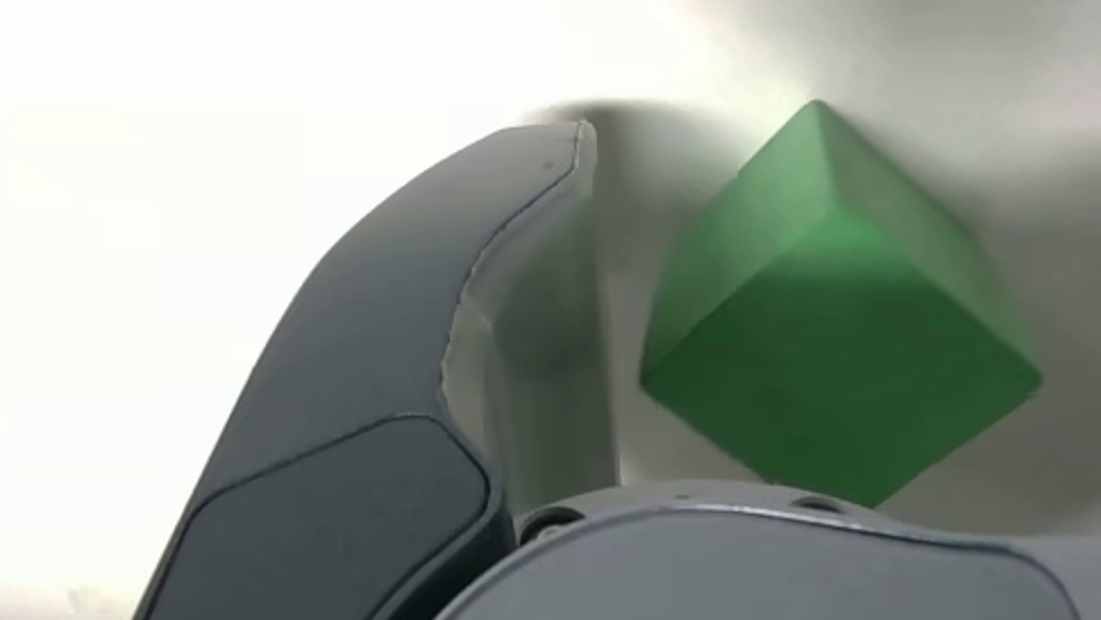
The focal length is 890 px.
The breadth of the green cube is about 5.2 cm.
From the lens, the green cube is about 11.1 cm away.
